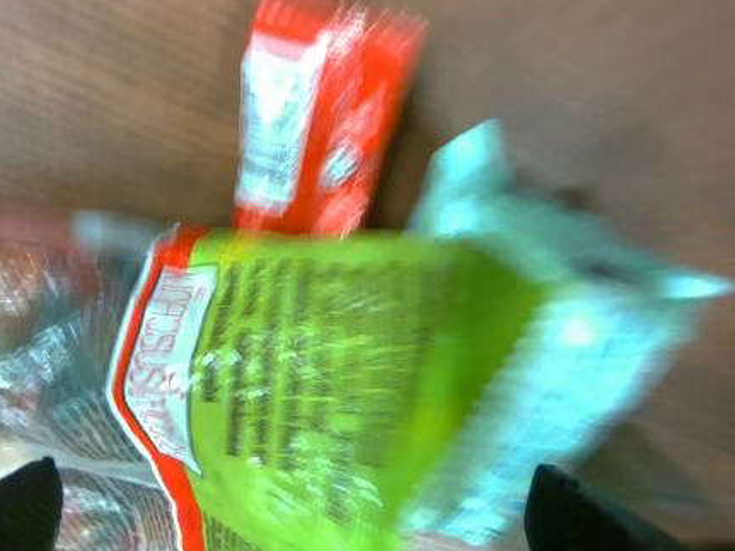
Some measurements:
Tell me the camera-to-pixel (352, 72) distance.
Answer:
12.5cm
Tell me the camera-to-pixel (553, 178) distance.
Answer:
16.4cm
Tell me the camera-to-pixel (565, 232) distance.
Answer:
14.9cm
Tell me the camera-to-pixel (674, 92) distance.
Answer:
16.2cm
